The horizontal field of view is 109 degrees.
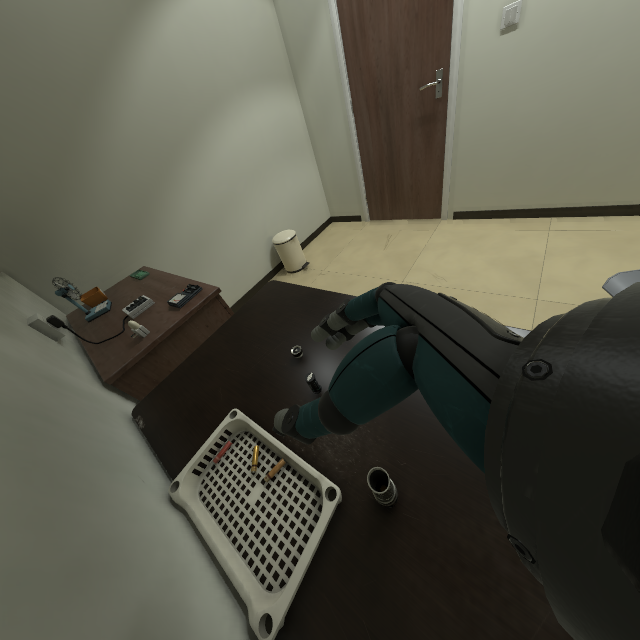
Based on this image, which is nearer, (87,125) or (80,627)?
(80,627)

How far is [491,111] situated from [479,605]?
246.0cm

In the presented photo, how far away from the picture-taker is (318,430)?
0.320 ft

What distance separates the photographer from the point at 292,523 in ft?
1.179

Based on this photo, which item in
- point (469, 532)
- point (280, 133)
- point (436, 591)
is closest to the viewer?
point (436, 591)

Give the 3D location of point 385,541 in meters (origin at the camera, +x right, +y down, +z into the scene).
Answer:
(0.090, 0.305, 0.315)

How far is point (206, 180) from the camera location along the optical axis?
1772 mm

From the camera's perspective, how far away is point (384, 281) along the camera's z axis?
1.883m

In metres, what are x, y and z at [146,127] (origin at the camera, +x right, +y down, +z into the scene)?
(-1.090, -1.210, 1.438)

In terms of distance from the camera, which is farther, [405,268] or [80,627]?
[405,268]

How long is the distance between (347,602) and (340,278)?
6.439ft

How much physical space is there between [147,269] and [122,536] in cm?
144.3

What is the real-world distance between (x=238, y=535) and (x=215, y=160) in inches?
88.26

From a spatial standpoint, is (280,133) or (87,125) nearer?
(87,125)

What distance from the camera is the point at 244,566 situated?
338 millimetres

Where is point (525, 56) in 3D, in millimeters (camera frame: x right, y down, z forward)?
(1238, -1588, 1379)

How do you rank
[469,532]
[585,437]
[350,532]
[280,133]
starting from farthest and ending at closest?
[280,133]
[350,532]
[469,532]
[585,437]

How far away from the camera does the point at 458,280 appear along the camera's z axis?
164.3cm

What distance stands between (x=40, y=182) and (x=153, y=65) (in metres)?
0.972

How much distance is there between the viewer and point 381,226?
8.406 feet

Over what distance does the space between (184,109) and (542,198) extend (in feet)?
8.864

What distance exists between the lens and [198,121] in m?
1.643

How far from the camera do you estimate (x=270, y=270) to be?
2.454m
